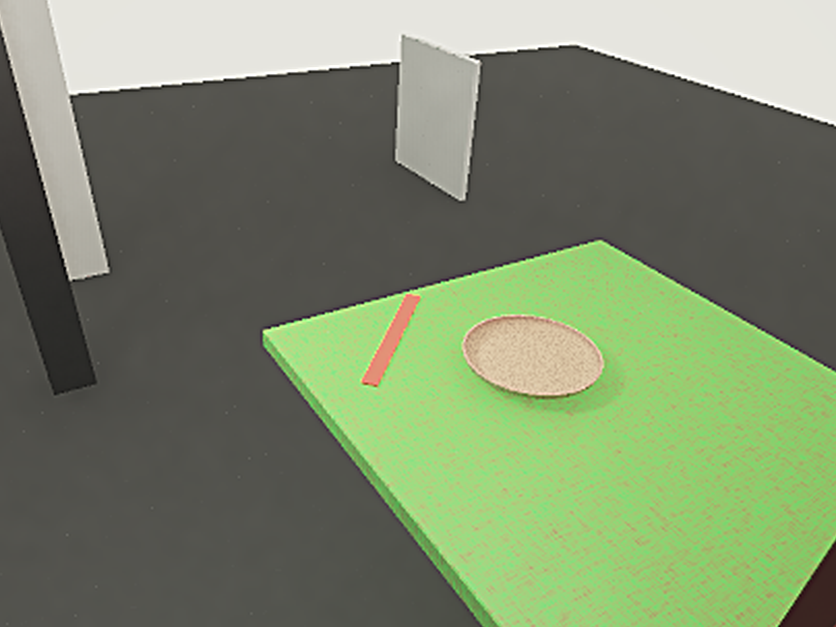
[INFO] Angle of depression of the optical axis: 32 degrees
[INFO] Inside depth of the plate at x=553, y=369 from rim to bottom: 2 centimetres
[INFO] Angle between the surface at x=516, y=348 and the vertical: 90 degrees
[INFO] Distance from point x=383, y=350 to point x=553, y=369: 25 centimetres
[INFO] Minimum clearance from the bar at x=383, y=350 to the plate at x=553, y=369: 10 centimetres
